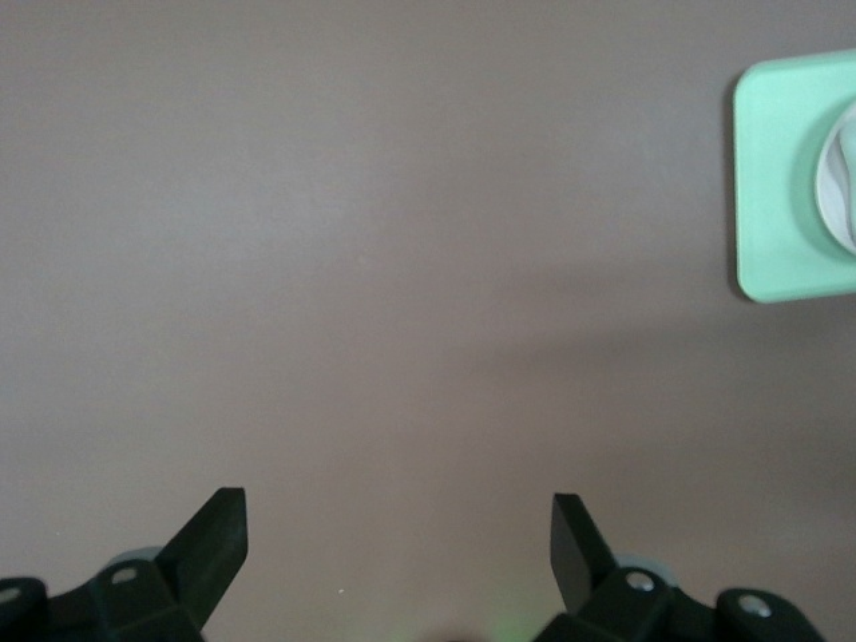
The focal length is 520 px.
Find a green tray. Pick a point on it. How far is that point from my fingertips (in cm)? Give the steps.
Where the fingertips would meet: at (399, 522), depth ≈ 16.4 cm
Green tray: at (789, 100), depth ≈ 58.2 cm
Forward = object depth − fingertip depth = 58.2 − 16.4 = 41.8 cm
Right of the fingertips ≈ 41.6 cm
Down from the fingertips ≈ -31.8 cm
Total distance = √(forward² + right² + down²) = √(41.8² + 41.6² + (-31.8)²) = 67.0 cm
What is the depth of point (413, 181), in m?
0.591
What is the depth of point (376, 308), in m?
0.615
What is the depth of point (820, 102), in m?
0.584
